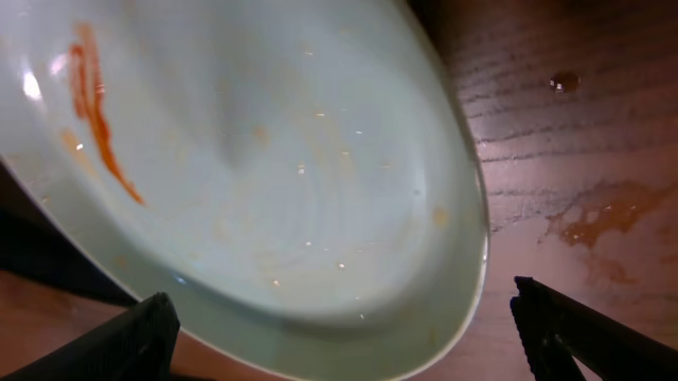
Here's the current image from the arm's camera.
Q1. Which has the larger depth value, the spot at pixel (x=653, y=46) or the spot at pixel (x=177, y=239)? Answer in a sentence.
A1. I think the spot at pixel (x=177, y=239).

Q2. How long would a straight line from the spot at pixel (x=653, y=46) to the spot at pixel (x=504, y=272) be? Answer in a sentence.
A2. My estimate is 9.3 cm.

Q3. Which of these two is further from the camera: the spot at pixel (x=590, y=339), the spot at pixel (x=504, y=272)? Answer in a sentence.
A3. The more distant is the spot at pixel (x=504, y=272).

Q4. Please tell me the depth of the spot at pixel (x=657, y=165) as seen from the camera. Answer in a sentence.
A4. The camera is 9.9 cm from the spot at pixel (x=657, y=165).

Q5. Which of the two, the spot at pixel (x=362, y=341) or the spot at pixel (x=212, y=42), is further from the camera? Answer in a sentence.
A5. My answer is the spot at pixel (x=362, y=341).

Q6. Now find how far the spot at pixel (x=212, y=42) is from the spot at pixel (x=362, y=341). Tell me briefly.
A6. Straight line: 11.6 cm.

Q7. Distance of the spot at pixel (x=590, y=339) relative to the spot at pixel (x=657, y=165)? Tell me briefly.
A7. About 6.4 cm, straight-line.

